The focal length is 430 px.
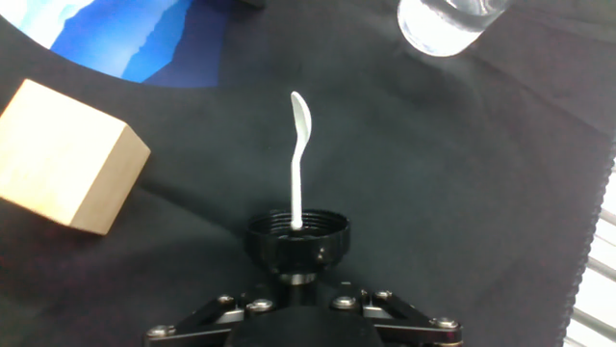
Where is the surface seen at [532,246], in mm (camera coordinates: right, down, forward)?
(163, 56, 320)

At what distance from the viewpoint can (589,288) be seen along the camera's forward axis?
1.057ft

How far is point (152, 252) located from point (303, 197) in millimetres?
105

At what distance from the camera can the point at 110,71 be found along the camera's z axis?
0.984 ft

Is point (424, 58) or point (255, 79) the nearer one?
point (255, 79)

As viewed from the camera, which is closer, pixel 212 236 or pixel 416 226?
pixel 212 236

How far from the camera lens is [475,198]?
32.1cm

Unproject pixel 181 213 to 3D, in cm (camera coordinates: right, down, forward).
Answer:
(-8.6, 2.9, 28.8)

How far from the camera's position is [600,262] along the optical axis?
1.076 feet

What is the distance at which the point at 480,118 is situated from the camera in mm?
335

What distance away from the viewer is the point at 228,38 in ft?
1.043

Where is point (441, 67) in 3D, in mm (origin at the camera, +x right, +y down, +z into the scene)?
(101, -79, 339)

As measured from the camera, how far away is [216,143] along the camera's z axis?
0.301 m

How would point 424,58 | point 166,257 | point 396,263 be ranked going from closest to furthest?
point 166,257
point 396,263
point 424,58

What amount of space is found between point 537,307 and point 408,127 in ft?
0.516

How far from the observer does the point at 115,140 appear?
23.3 centimetres

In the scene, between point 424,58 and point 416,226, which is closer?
point 416,226

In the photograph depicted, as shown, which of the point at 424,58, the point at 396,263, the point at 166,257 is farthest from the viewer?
the point at 424,58

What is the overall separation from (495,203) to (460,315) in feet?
0.279

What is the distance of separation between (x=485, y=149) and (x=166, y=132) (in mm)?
233

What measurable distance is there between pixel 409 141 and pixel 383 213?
5.8 centimetres

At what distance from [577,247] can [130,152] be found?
1.049 ft

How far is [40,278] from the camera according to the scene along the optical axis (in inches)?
10.52
